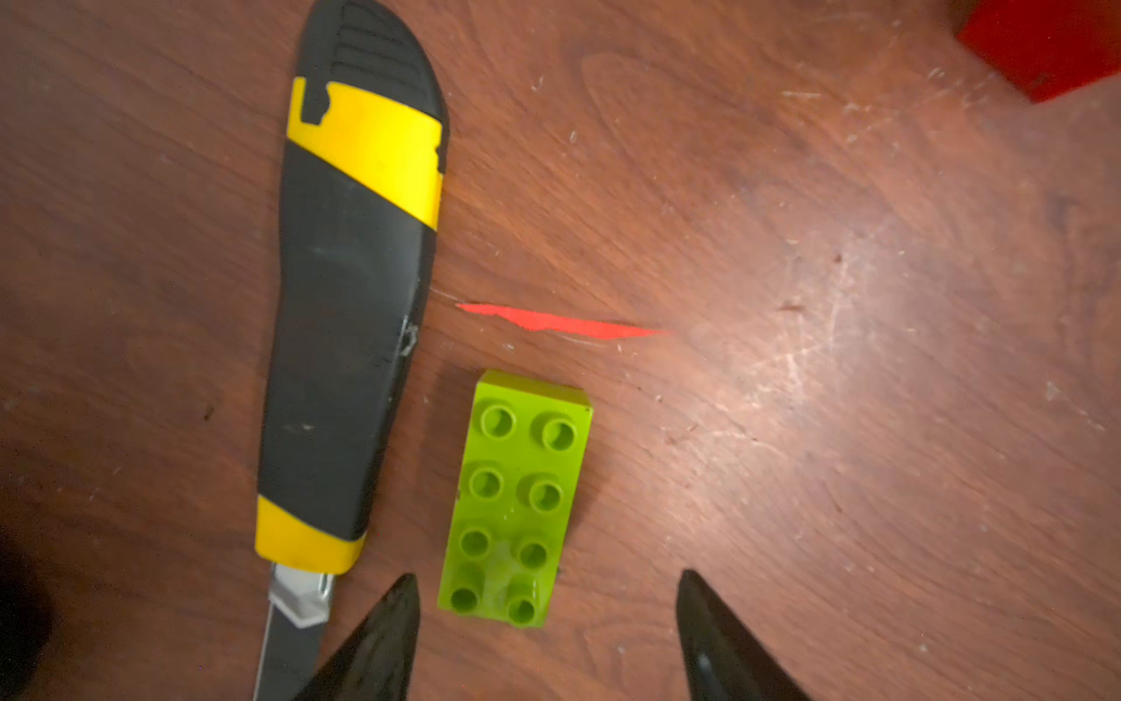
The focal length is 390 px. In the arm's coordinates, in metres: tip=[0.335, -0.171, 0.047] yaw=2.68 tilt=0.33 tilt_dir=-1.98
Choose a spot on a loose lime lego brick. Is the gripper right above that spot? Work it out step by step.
Loose lime lego brick: pixel (516, 498)
Going straight down, the gripper lands at: (554, 548)
Error right in the image ~ -0.011 m
Error up in the image ~ 0.013 m
Image right, in the arm's axes = (cos(yaw), sin(yaw)) = (cos(2.68), sin(2.68)) = (-0.895, 0.445)
Image up, in the arm's axes = (-sin(yaw), cos(yaw)) = (-0.445, -0.895)
Move = error right * image right + error up * image up = -0.011 * (-0.895, 0.445) + 0.013 * (-0.445, -0.895) = (0.004, -0.017) m
Target = tip + move = (0.335, -0.171) + (0.004, -0.017) = (0.339, -0.188) m
Length of the move = sqrt(0.004**2 + (-0.017)**2) = 0.017 m
Lined up (within 0.02 m)? 0.017 < 0.02, so yes
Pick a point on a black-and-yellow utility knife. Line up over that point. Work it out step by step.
Black-and-yellow utility knife: pixel (352, 302)
Going straight down, the gripper lands at: (554, 548)
Error right in the image ~ -0.053 m
Error up in the image ~ 0.063 m
Image right, in the arm's axes = (cos(yaw), sin(yaw)) = (cos(2.68), sin(2.68)) = (-0.895, 0.445)
Image up, in the arm's axes = (-sin(yaw), cos(yaw)) = (-0.445, -0.895)
Move = error right * image right + error up * image up = -0.053 * (-0.895, 0.445) + 0.063 * (-0.445, -0.895) = (0.019, -0.080) m
Target = tip + move = (0.335, -0.171) + (0.019, -0.080) = (0.354, -0.251) m
Length of the move = sqrt(0.019**2 + (-0.080)**2) = 0.082 m
Lined up already (within 0.02 m)? 0.082 >= 0.02, so no
